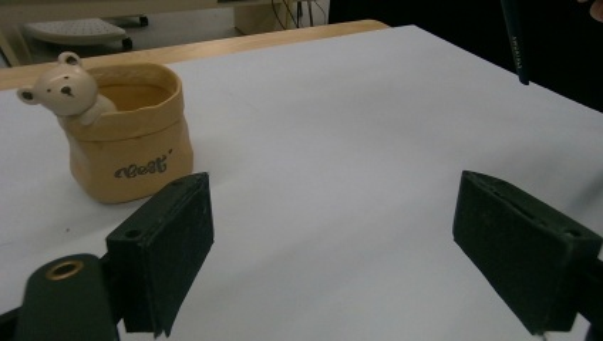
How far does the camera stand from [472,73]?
47.4cm

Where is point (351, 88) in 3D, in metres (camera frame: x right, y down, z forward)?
(0.064, -0.105, 0.395)

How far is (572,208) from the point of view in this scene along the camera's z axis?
28.2 cm

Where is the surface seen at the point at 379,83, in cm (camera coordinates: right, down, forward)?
(10.4, -11.9, 41.6)

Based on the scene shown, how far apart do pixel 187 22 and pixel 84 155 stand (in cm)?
215.5

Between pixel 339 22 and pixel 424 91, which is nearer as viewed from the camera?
pixel 424 91

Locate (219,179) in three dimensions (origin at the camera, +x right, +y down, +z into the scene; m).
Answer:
(-0.069, 0.007, 0.258)

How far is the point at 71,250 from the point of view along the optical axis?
7.84 inches

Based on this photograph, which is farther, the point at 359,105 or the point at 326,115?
the point at 359,105

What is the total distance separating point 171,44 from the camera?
5.776ft

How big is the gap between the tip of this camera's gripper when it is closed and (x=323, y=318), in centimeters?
11.0

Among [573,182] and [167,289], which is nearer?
[167,289]

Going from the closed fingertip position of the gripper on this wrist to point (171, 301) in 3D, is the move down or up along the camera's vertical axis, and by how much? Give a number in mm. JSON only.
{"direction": "down", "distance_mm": 23}

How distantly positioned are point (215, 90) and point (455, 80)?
1.121 ft

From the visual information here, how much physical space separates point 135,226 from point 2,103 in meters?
0.352

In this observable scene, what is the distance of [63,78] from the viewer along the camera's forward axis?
160 mm

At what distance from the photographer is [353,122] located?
341 millimetres

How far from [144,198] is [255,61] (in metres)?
0.256

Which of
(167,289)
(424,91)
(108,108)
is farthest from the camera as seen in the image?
(424,91)

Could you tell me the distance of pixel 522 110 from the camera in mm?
407

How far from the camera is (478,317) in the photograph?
0.648 ft

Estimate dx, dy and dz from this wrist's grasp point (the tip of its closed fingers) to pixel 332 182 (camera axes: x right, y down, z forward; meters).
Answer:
(0.017, 0.003, 0.157)

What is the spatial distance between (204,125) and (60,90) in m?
0.151

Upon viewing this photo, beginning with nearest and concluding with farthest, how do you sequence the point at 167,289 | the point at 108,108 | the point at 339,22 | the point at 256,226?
1. the point at 167,289
2. the point at 108,108
3. the point at 256,226
4. the point at 339,22

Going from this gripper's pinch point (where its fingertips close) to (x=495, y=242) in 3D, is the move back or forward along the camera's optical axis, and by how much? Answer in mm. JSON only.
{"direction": "back", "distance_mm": 35}

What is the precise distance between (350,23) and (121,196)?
574 millimetres

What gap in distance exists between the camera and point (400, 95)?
1.303ft
